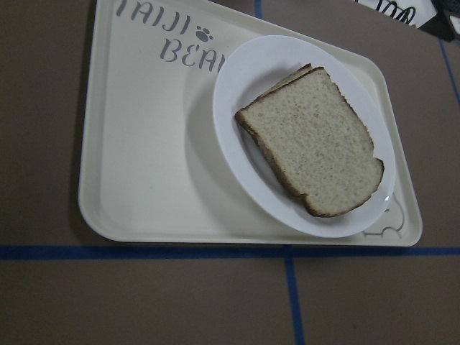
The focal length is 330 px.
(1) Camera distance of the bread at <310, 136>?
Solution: Approximately 33.5 centimeters
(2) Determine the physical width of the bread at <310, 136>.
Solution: Approximately 14.9 centimeters
